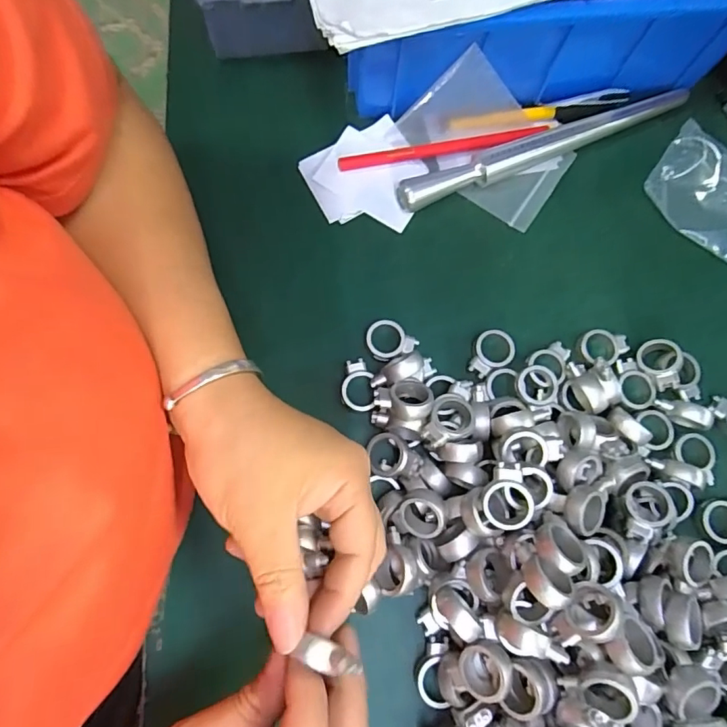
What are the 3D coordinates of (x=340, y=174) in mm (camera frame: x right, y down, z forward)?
(-16, -134, 345)

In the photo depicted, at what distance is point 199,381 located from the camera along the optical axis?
214 millimetres

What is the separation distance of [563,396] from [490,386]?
0.157ft

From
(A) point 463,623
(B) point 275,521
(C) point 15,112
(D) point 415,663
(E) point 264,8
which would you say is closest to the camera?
(C) point 15,112

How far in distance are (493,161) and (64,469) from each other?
12.20 inches

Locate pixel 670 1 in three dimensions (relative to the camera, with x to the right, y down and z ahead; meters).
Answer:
(0.184, -0.217, 0.291)

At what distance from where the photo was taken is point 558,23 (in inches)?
11.56

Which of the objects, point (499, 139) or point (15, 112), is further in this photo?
point (499, 139)

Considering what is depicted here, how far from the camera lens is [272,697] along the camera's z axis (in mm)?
205

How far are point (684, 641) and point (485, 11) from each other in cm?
35.7

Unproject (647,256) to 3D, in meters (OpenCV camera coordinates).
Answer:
(0.205, -0.078, 0.350)

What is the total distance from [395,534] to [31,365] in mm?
191

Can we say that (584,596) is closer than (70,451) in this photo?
No

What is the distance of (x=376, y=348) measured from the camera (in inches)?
12.29

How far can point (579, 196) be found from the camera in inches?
13.97

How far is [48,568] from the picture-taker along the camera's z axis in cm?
17.4

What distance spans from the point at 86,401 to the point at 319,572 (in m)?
0.12

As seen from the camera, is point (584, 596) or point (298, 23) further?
point (298, 23)

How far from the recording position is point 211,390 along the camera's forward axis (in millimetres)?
212

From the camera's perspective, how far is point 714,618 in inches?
10.20

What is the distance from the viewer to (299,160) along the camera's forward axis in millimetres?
352

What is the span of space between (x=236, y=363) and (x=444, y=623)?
18.9 centimetres

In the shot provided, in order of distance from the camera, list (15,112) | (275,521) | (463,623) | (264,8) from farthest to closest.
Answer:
(264,8) > (463,623) > (275,521) > (15,112)
